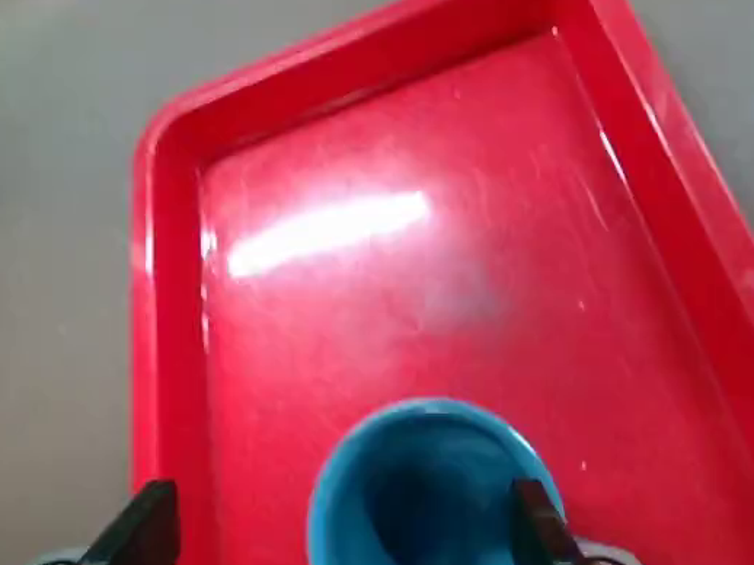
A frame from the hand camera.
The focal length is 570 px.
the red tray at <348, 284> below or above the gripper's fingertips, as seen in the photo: above
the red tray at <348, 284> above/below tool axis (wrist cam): up 4.1 cm
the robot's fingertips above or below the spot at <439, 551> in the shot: above
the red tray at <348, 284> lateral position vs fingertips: left 0.8 cm
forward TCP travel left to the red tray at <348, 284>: 12.6 cm
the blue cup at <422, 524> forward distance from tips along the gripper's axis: 6.0 cm
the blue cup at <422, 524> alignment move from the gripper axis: right 2.5 cm, down 4.6 cm
